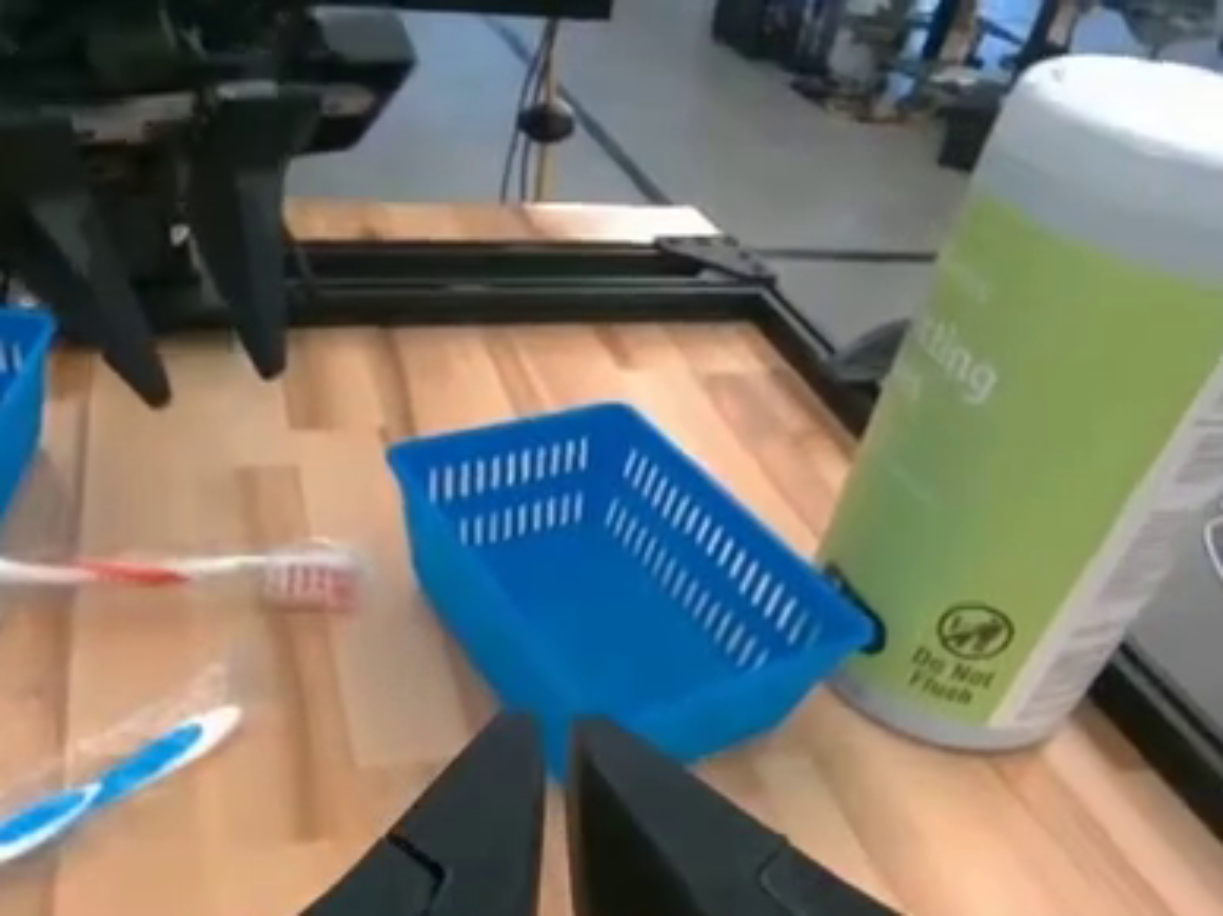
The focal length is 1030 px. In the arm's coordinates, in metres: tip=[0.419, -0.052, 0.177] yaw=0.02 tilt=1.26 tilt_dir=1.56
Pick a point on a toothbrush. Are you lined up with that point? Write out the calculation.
Toothbrush: at (48, 819)
Spot straight below the gripper: below the picture
Offset right in the picture ≈ -0.119 m
Offset up in the picture ≈ 0.117 m
Picture right, in the arm's axes = (cos(yaw), sin(yaw)) = (cos(0.02), sin(0.02)) = (1.000, 0.020)
Picture up, in the arm's axes = (-sin(yaw), cos(yaw)) = (-0.020, 1.000)
Move = offset right * picture right + offset up * picture up = -0.119 * (1.000, 0.020) + 0.117 * (-0.020, 1.000) = (-0.121, 0.115) m
Target = tip + move = (0.419, -0.052) + (-0.121, 0.115) = (0.298, 0.063) m
Length of the move = sqrt((-0.121)^2 + 0.115^2) = 0.167 m
Lined up (within 0.02 m)? 0.167 >= 0.02, so no
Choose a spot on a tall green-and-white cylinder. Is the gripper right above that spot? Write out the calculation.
Tall green-and-white cylinder: at (1192, 206)
Spot straight below the gripper: below the picture
Offset right in the picture ≈ 0.167 m
Offset up in the picture ≈ 0.181 m
Picture right, in the arm's axes = (cos(yaw), sin(yaw)) = (cos(0.02), sin(0.02)) = (1.000, 0.020)
Picture up, in the arm's axes = (-sin(yaw), cos(yaw)) = (-0.020, 1.000)
Move = offset right * picture right + offset up * picture up = 0.167 * (1.000, 0.020) + 0.181 * (-0.020, 1.000) = (0.163, 0.184) m
Target = tip + move = (0.419, -0.052) + (0.163, 0.184) = (0.582, 0.132) m
Length of the move = sqrt(0.163^2 + 0.184^2) = 0.246 m
Lined up (within 0.02 m)? 0.246 >= 0.02, so no
